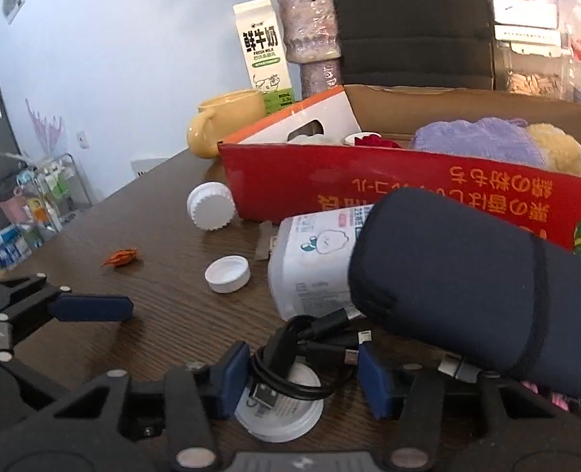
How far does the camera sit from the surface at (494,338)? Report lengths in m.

around 0.101 m

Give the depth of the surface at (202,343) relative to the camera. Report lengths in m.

around 0.200 m

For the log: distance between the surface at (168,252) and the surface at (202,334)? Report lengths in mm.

around 118 mm

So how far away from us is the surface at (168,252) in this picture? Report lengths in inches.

around 11.9 in

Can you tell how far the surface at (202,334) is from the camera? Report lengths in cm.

around 20.6 cm

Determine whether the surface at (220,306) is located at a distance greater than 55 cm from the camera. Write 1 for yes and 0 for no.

0

